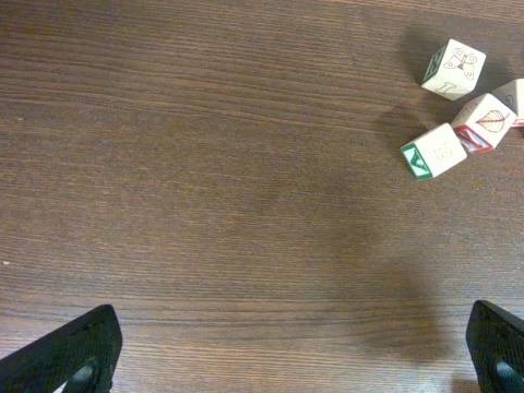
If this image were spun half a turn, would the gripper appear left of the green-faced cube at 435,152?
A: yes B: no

B: no

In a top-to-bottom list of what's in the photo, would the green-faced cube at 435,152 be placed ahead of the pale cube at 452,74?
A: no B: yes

A: no

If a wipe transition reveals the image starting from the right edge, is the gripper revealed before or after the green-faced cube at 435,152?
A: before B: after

B: after

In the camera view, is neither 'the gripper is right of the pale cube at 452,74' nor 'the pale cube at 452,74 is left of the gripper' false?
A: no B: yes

A: no

